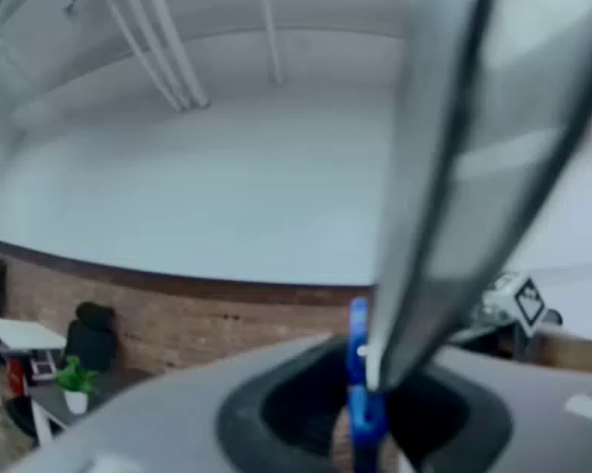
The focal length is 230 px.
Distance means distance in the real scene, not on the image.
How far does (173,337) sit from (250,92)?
73.30 inches

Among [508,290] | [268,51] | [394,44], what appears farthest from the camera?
[268,51]

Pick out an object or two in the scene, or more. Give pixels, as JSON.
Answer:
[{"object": "grey blades", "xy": [477, 95]}]

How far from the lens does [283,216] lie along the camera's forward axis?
53.54 inches

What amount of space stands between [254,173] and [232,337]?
1.015 metres

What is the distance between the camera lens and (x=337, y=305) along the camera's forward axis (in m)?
1.294

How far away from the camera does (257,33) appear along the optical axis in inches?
52.74

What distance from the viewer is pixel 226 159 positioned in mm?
1541

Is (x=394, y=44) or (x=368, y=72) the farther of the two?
(x=368, y=72)

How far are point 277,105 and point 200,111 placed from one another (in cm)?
63.7

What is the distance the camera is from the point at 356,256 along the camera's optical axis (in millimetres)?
1227

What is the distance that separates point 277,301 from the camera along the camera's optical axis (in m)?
1.352

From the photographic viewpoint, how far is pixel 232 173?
1500mm

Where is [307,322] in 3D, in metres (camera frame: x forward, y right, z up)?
(1.292, 0.052, -0.497)

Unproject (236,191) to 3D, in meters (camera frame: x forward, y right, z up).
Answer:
(1.454, -0.380, 0.280)

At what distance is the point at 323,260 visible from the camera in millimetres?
1247

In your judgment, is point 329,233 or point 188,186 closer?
point 329,233

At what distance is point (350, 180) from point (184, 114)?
58.59 inches
